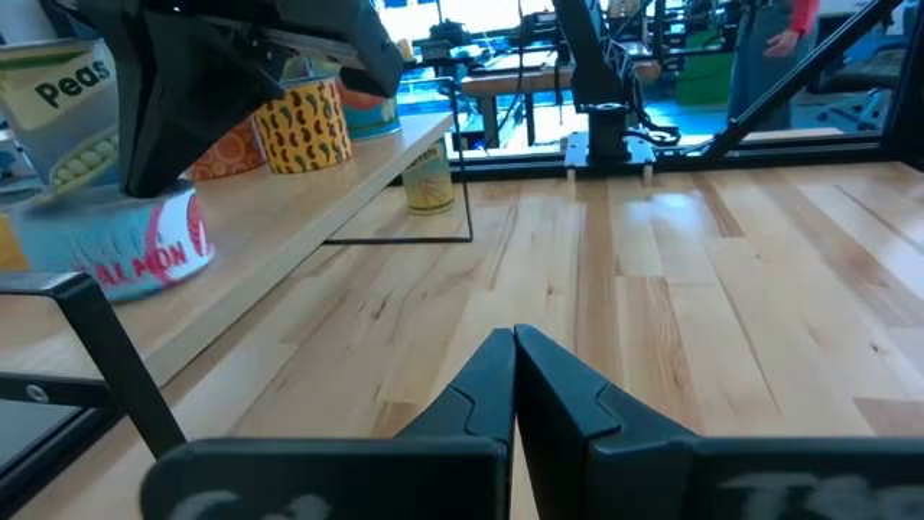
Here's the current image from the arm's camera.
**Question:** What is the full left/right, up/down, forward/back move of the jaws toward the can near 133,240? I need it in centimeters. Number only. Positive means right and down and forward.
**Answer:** [-13.6, -0.4, +7.0]

